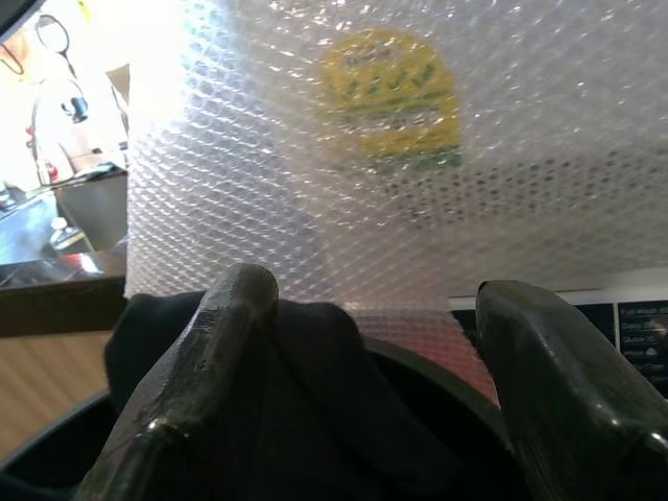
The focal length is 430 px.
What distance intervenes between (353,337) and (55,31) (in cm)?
98.7

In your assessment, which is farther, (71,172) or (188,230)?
(71,172)

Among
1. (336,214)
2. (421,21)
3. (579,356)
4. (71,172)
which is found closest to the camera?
(579,356)

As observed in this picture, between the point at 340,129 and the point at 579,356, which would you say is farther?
the point at 340,129

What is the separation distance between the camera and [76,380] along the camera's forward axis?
2.479 feet

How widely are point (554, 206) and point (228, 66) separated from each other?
19.1 centimetres

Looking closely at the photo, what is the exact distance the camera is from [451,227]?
0.252 meters

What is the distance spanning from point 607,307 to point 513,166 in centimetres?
11.7

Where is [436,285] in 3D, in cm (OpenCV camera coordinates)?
(6.2, 2.2, 26.8)

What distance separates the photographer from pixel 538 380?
0.229 ft

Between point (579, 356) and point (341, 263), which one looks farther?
point (341, 263)

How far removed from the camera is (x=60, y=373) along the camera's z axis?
0.755m

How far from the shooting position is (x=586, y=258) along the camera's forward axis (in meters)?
0.245

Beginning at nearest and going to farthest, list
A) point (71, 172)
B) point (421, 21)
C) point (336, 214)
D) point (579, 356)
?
point (579, 356)
point (421, 21)
point (336, 214)
point (71, 172)

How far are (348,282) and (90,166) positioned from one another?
846 millimetres

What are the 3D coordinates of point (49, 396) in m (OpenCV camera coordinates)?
(-0.546, 0.274, 0.796)

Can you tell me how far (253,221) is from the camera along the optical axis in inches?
10.36

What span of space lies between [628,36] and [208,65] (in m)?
0.198

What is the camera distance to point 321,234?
0.261 meters

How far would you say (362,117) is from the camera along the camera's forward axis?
0.744 ft

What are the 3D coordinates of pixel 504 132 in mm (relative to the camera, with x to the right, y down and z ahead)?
(86, -61, 219)

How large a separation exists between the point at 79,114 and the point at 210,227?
79.3 cm

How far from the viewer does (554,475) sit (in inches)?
2.63
